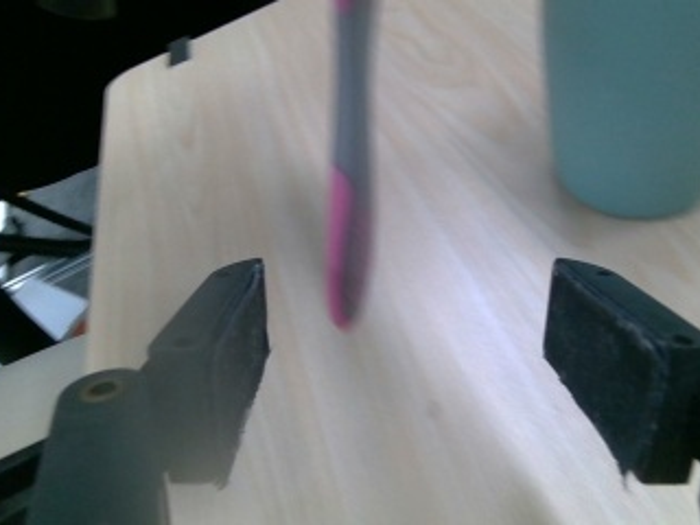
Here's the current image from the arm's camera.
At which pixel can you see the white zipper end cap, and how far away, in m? no white zipper end cap visible
Any cup in view? True or false? true
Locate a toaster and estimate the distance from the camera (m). toaster not found
